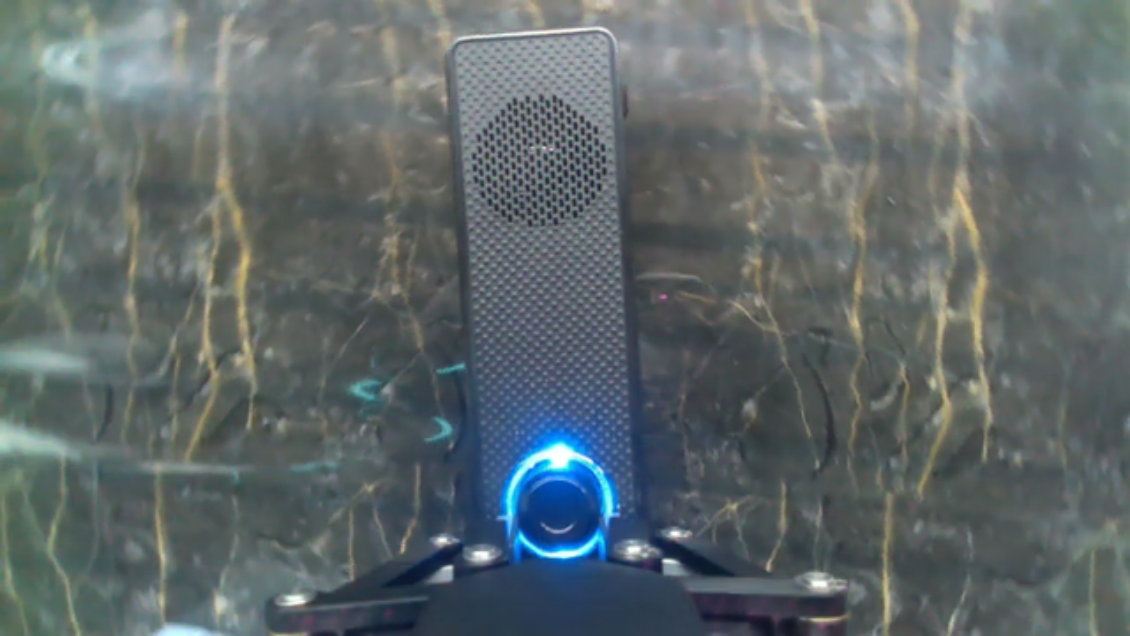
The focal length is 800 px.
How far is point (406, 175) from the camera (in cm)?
32.2
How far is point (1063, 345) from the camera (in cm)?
31.2
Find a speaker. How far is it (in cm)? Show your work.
Location: (535, 94)
Edge pixels: (462, 279), (631, 272)
Span in the image = sqrt((631 - 462)^2 + (279 - 272)^2) = 169 px
Real span ≈ 4.9 cm
Distance = focal length * real span / span in the image = 800 * 4.9 / 169 = 23.2 cm
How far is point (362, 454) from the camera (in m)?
0.33
